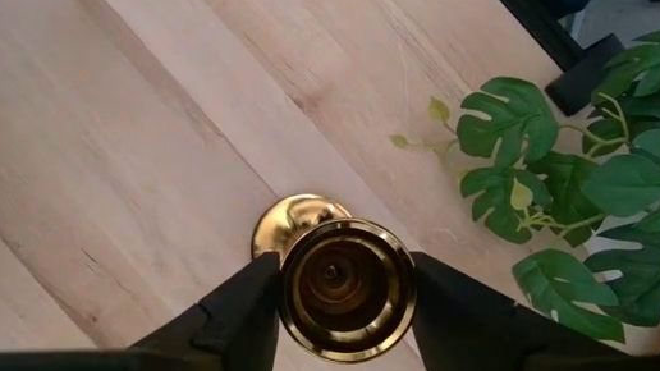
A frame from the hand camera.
Query: What's the depth of the spot at pixel (289,346) in this frame? Measure in centimetres.
Result: 24.6 centimetres from the camera.
Query: What's the range from the camera to the spot at pixel (69,214)? Measure in centimetres.
Result: Roughly 23.7 centimetres from the viewpoint.
Query: Say whether the spot at pixel (186,117) is located less than 18 centimetres from the camera that shot this. Write 1 for yes and 0 for no.
Result: 0
Query: What is the Euclidean distance between the spot at pixel (46,305) and the spot at pixel (186,117)? Measure in centimetres.
Result: It's about 13.8 centimetres.
Query: Depth to the spot at pixel (375,115), please. Measure in centimetres.
Result: Estimated at 26.8 centimetres.
